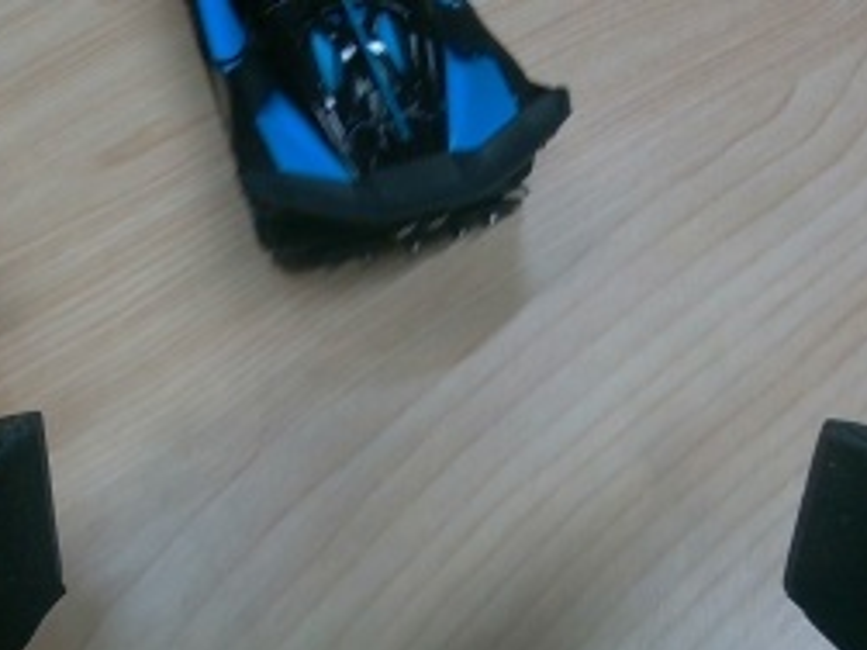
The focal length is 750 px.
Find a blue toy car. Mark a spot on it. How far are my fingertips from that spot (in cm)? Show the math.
Where the fingertips would meet: pixel (416, 465), depth ≈ 11.4 cm
Blue toy car: pixel (371, 119), depth ≈ 15.5 cm
Ahead = object depth − fingertip depth = 15.5 − 11.4 = 4.1 cm
Right of the fingertips ≈ -0.6 cm
Down from the fingertips ≈ -6.9 cm
Total distance = √(ahead² + right² + down²) = √(4.1² + (-0.6)² + (-6.9)²) = 8.0 cm
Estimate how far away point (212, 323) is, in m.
0.172
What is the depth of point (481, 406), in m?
0.159
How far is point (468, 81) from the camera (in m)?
0.156
